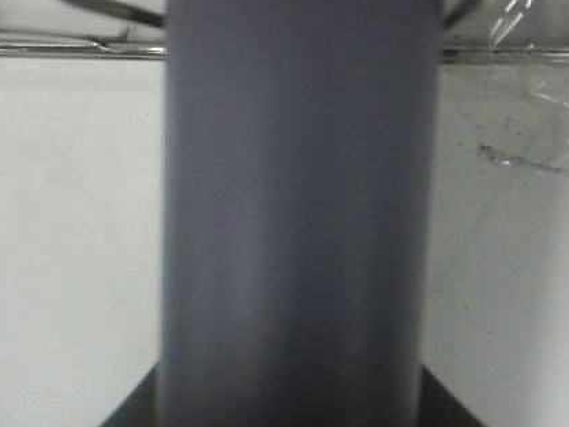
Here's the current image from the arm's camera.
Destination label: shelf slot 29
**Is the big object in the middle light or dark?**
Dark

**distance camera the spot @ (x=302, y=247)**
7.9 cm

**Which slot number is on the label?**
The label says slot 29.

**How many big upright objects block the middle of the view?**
There is one big upright object.

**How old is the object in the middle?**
Can't tell from a photo

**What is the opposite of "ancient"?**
Modern

